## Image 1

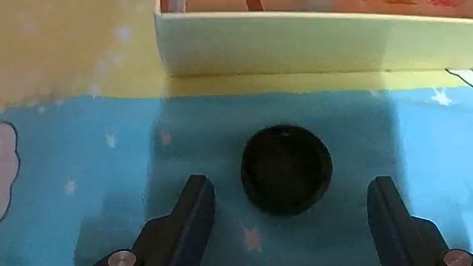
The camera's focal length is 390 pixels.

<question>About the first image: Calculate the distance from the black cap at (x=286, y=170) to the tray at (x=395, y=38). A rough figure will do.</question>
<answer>Around 7 cm.</answer>
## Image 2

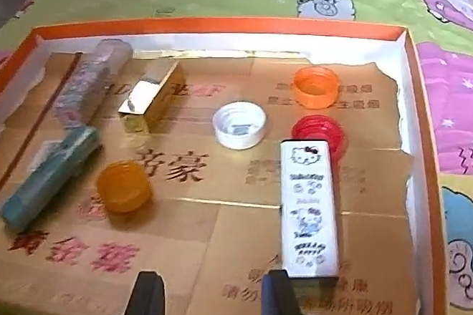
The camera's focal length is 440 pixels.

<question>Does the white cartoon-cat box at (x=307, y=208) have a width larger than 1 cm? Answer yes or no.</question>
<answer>Yes.</answer>
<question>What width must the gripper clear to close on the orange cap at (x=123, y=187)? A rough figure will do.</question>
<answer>Around 3 cm.</answer>
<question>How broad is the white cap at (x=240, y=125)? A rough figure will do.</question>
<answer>Around 3 cm.</answer>
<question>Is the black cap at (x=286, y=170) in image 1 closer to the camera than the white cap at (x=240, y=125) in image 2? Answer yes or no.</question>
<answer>Yes.</answer>
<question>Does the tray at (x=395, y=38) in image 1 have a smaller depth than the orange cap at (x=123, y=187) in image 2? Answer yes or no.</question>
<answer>Yes.</answer>
